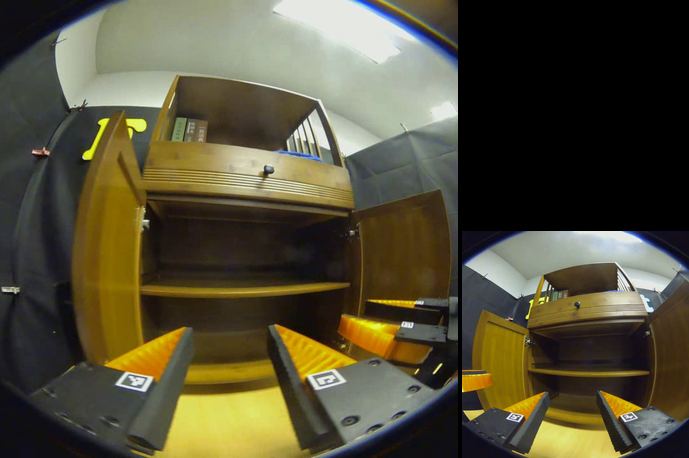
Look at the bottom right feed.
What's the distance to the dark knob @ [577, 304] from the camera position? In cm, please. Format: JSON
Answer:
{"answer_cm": 38.6}
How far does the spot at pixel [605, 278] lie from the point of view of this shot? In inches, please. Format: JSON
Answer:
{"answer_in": 24.7}
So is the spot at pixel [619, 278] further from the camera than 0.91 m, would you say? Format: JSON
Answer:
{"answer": false}
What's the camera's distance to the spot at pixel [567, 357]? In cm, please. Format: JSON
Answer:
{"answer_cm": 69.8}
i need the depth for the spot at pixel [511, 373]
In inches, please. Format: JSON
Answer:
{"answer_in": 13.5}
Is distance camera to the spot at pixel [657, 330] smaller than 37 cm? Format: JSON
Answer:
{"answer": true}
